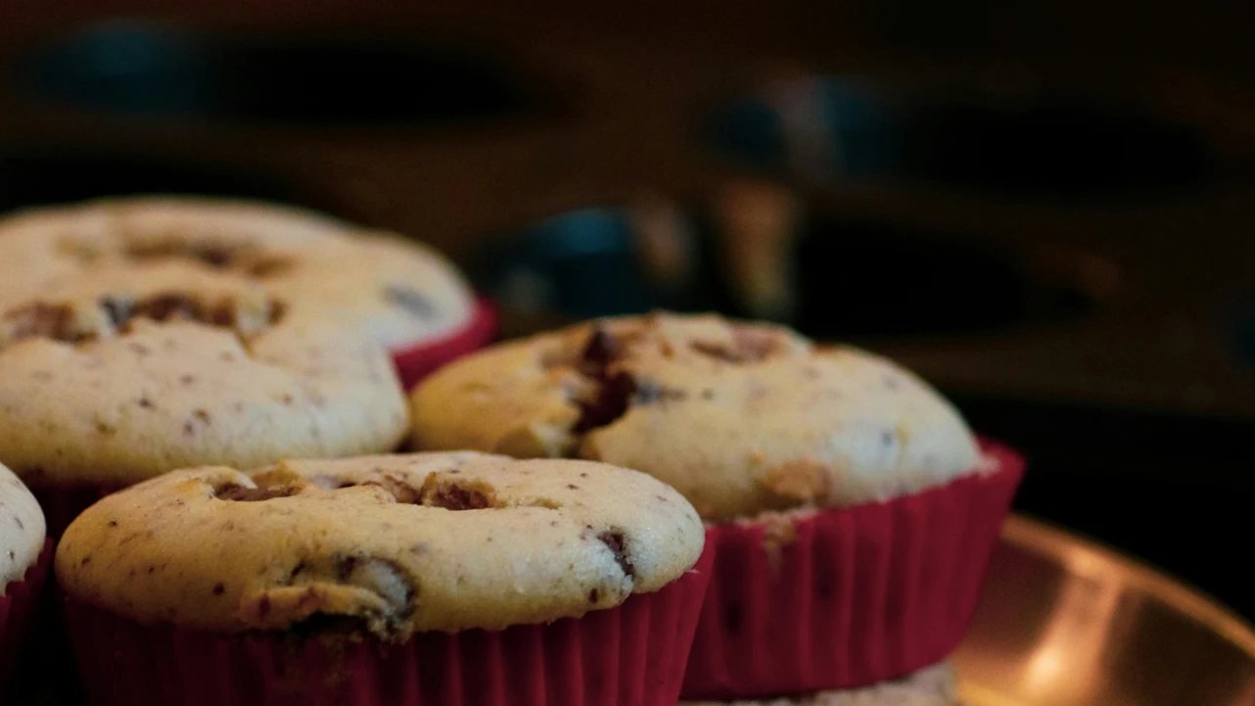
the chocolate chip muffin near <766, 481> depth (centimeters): 41.7
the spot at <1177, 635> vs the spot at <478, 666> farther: spot at <1177, 635>
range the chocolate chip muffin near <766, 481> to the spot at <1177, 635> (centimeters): 7.5
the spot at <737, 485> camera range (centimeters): 41.6
